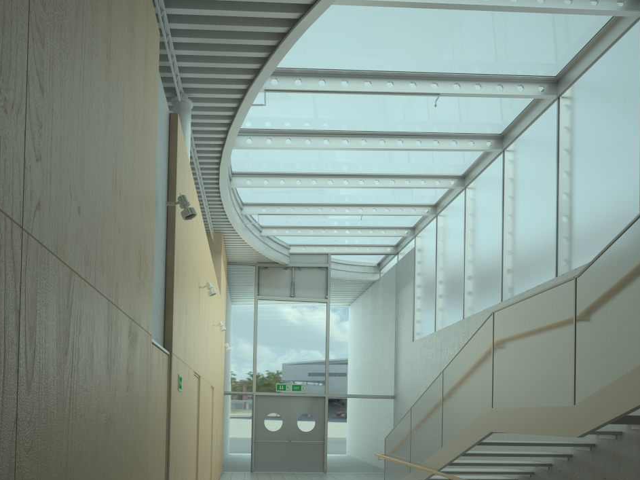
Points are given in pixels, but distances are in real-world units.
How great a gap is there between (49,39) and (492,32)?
644 centimetres

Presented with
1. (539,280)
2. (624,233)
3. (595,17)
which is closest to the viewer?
(624,233)

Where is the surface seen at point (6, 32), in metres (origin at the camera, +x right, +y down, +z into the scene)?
(-0.83, -0.52, 1.75)

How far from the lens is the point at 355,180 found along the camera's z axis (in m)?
11.7

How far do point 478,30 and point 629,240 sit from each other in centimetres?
426

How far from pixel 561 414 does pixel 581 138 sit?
455 cm

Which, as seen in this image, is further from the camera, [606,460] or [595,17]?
[595,17]

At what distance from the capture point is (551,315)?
4.83 m

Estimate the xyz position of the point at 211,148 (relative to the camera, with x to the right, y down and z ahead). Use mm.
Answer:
(-1564, -1250, 9047)

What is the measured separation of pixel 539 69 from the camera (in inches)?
331

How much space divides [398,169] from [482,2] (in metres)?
4.84

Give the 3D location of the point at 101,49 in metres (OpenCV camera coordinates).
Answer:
(-0.93, -0.77, 2.80)

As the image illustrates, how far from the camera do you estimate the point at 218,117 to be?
8.22 m

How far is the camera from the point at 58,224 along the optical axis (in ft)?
6.77

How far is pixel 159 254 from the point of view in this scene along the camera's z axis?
15.6ft

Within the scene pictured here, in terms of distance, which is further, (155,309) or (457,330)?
(457,330)

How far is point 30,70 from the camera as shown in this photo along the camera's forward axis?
1.91 m

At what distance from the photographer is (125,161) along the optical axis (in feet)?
10.5

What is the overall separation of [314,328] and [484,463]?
9.14m

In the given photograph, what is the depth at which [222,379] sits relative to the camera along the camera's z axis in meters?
14.2

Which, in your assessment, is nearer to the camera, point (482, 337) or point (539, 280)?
point (482, 337)

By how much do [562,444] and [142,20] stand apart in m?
5.74

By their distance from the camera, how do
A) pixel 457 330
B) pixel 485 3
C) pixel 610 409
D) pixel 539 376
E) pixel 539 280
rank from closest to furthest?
pixel 610 409, pixel 539 376, pixel 485 3, pixel 539 280, pixel 457 330
